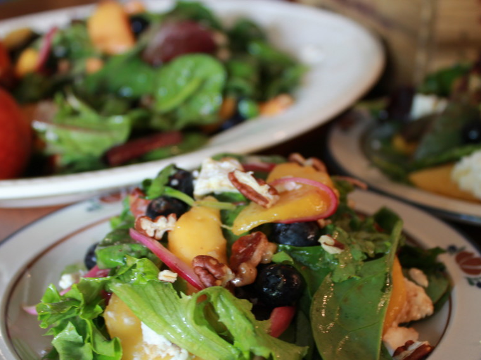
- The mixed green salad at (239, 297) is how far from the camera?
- 27.8 centimetres.
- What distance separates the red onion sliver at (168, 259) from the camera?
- 28.0 centimetres.
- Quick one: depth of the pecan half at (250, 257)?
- 28.2 centimetres.
